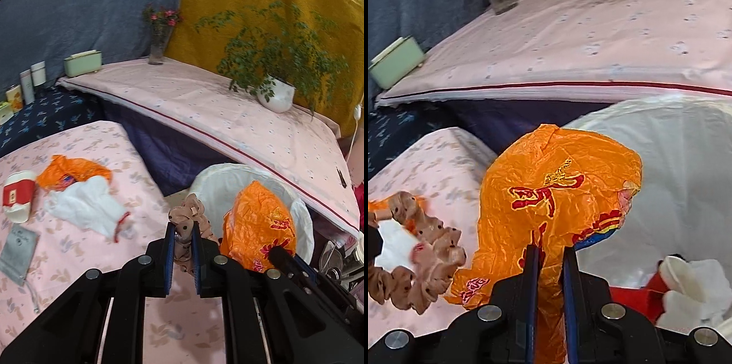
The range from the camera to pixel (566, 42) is 46.4 centimetres.
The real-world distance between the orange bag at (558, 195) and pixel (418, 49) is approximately 98.9 centimetres.
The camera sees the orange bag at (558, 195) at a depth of 13.1 centimetres.
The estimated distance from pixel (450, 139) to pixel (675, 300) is 41.4 centimetres.
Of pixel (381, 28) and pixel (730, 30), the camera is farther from pixel (381, 28).
